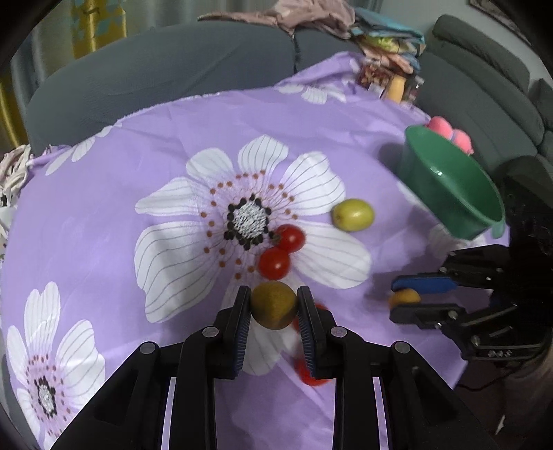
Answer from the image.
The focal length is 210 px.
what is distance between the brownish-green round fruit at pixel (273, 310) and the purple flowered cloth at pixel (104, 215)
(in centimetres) 22.6 cm
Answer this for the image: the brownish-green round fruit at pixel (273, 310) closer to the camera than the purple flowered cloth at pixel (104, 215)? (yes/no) yes
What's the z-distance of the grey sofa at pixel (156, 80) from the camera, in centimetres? 33.0 cm
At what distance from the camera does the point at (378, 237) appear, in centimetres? 21.2 cm
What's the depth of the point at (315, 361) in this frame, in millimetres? 66 mm
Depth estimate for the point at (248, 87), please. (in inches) 17.9 in
